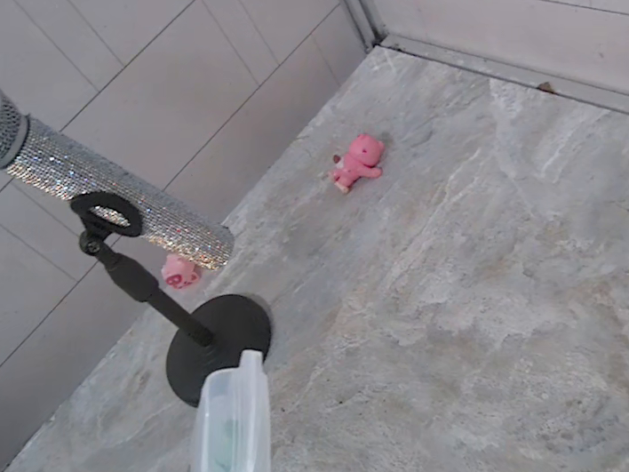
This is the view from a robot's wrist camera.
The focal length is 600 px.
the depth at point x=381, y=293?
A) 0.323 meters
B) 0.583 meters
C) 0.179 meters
B
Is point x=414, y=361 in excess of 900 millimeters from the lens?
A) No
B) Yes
A
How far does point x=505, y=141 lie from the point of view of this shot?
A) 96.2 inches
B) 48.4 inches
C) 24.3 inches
C
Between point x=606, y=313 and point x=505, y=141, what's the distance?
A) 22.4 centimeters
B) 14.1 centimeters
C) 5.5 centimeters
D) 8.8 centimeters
A
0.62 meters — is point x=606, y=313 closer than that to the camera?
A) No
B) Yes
B
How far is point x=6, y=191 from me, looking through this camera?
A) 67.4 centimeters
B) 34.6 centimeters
A
